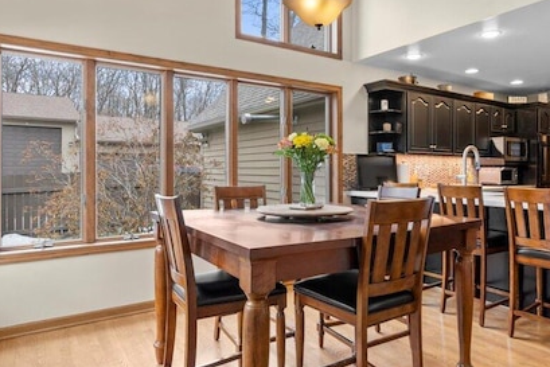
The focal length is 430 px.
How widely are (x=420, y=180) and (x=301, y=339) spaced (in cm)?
391

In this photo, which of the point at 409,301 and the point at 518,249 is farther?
the point at 518,249

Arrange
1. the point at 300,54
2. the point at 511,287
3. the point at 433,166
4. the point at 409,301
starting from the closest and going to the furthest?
the point at 409,301
the point at 511,287
the point at 300,54
the point at 433,166

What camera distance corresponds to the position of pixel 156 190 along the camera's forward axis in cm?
393

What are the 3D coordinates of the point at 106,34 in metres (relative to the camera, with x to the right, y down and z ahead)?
(-1.32, -1.19, 3.49)

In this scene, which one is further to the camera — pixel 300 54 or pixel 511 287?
pixel 300 54

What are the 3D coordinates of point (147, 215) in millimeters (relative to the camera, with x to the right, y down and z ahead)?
(-1099, 274, 3890)

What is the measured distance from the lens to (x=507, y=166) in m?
6.25

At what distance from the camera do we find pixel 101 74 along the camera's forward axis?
364 centimetres

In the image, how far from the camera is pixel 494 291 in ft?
11.4

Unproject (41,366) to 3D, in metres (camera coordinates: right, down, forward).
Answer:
(-1.41, 1.10, 2.81)

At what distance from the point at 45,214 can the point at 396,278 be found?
9.30 ft

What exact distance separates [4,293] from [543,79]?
6.70 metres

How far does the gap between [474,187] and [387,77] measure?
8.57 feet

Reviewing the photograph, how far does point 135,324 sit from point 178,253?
177 centimetres

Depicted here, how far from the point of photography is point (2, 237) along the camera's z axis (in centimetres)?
335

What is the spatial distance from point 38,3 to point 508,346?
410 centimetres

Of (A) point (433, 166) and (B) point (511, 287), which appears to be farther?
(A) point (433, 166)

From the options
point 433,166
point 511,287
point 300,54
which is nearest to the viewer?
point 511,287

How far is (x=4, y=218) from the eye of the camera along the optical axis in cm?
336

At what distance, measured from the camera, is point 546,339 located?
284 cm

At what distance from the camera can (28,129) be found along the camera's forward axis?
3.40m

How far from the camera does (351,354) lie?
2.75 metres
